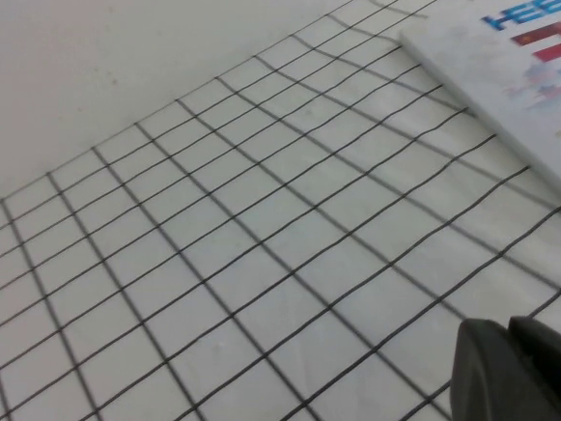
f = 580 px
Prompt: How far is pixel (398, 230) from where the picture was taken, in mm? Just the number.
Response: 367

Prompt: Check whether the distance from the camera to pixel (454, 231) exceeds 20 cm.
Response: yep

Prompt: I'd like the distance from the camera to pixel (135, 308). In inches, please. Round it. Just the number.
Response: 15

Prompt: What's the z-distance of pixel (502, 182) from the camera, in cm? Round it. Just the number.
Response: 38

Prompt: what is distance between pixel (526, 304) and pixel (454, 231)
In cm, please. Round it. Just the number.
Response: 6

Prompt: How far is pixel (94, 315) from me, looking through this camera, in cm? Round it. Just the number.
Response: 38

